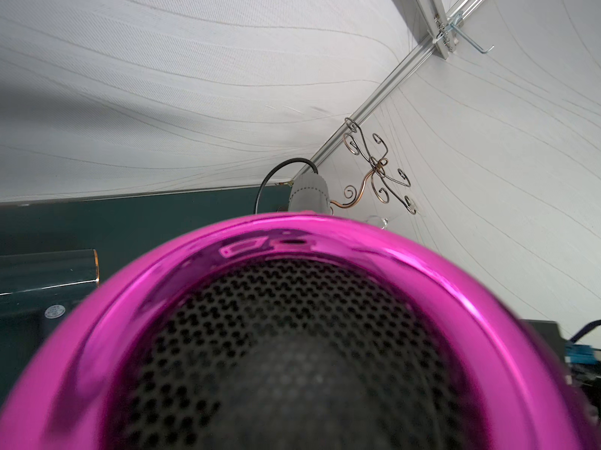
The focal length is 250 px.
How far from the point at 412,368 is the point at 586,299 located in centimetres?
79.1

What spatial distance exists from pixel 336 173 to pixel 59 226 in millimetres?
726

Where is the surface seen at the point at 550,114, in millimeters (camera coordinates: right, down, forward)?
(539, -224, 563)

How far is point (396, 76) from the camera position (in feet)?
2.307

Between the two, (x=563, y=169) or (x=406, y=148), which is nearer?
(x=563, y=169)

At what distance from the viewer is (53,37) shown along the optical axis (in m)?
0.239

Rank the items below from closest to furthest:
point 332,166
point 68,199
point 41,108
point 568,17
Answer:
point 41,108
point 68,199
point 568,17
point 332,166

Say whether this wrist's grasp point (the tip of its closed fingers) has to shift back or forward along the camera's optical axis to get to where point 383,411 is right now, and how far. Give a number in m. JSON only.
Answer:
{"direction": "back", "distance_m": 0.036}

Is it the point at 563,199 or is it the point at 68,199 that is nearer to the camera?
the point at 68,199

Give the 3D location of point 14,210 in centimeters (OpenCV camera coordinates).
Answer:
(-44.0, -2.1, 36.8)

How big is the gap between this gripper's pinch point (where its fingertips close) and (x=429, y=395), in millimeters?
50

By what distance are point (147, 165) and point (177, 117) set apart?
0.118m

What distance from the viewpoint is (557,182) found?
0.574m

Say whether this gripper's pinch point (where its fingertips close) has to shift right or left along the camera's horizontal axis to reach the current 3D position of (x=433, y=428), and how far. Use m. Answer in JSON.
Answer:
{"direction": "right", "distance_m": 0.034}

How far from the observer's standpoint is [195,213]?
583 mm

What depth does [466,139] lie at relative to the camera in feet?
2.153

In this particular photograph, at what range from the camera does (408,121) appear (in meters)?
0.727

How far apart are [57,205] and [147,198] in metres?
0.145

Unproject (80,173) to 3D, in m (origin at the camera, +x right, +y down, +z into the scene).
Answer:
(-0.363, -0.079, 0.398)

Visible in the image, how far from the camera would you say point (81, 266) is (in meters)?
0.333

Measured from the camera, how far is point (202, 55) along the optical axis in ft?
1.158

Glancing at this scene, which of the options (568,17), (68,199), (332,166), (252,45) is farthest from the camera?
(332,166)

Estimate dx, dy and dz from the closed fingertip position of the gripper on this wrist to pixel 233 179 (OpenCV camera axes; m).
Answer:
(-0.185, -0.169, 0.603)

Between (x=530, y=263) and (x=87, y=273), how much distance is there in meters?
0.882

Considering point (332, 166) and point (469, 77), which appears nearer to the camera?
point (469, 77)

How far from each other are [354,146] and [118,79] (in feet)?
2.119

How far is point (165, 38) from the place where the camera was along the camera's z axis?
0.998 feet
